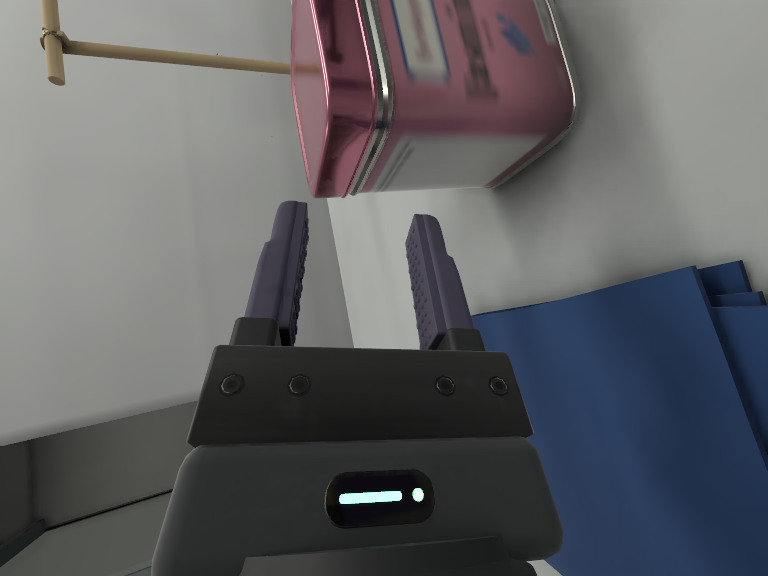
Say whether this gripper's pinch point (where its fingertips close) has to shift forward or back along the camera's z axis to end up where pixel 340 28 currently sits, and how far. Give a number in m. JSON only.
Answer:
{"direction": "back", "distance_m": 0.021}

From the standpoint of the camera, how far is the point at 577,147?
0.146m

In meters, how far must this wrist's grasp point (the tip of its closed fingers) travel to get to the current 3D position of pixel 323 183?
0.035

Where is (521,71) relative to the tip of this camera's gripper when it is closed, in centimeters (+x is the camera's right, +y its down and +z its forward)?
(6.8, -6.5, 0.4)

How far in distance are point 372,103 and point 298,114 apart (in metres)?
0.081

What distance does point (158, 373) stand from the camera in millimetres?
771

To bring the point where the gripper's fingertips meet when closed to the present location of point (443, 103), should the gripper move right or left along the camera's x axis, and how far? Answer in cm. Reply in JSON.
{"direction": "right", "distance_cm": 3.2}

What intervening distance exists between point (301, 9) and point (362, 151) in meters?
0.060

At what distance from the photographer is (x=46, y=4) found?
346 mm

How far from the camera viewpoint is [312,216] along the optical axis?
0.959m

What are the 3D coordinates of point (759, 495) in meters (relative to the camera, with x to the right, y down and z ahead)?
(0.115, 0.063, 0.095)

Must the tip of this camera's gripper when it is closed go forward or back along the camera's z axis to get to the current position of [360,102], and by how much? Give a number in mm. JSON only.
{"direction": "back", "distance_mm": 20}

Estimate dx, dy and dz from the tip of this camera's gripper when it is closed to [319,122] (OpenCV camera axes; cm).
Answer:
(-1.6, -3.9, -0.4)

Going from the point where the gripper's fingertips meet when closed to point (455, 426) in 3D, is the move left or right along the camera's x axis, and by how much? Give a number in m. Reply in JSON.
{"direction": "right", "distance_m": 0.025}

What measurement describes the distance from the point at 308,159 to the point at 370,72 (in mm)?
65

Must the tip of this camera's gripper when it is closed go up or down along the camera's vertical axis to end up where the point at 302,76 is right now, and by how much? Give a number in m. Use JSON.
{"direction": "up", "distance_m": 0.070}

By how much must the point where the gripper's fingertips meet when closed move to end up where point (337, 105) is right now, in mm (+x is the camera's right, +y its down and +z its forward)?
(-6, -35, -22)

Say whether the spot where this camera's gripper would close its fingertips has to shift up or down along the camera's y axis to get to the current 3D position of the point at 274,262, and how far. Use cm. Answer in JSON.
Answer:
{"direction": "down", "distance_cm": 1.8}

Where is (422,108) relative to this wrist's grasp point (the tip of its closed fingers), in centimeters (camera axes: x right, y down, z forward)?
(2.4, -4.1, -1.0)

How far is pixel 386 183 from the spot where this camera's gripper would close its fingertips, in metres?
0.047
